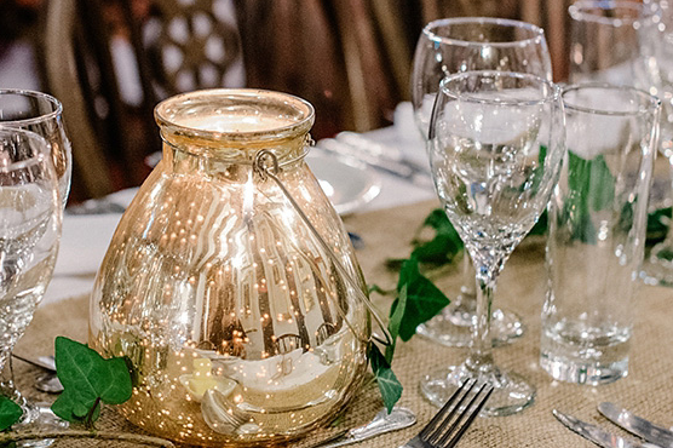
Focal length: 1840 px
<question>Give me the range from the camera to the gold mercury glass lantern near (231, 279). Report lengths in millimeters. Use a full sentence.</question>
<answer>Along the camera's viewing axis, the gold mercury glass lantern near (231, 279) is 820 mm out.</answer>
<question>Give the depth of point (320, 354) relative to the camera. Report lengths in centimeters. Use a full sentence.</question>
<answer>Along the camera's viewing axis, point (320, 354) is 83 cm out.</answer>
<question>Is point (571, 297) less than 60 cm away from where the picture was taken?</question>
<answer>No</answer>
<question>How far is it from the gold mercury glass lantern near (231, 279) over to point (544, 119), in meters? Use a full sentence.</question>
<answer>The actual distance between the gold mercury glass lantern near (231, 279) and point (544, 119) is close to 0.17 m.</answer>
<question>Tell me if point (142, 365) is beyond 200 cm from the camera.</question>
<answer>No</answer>
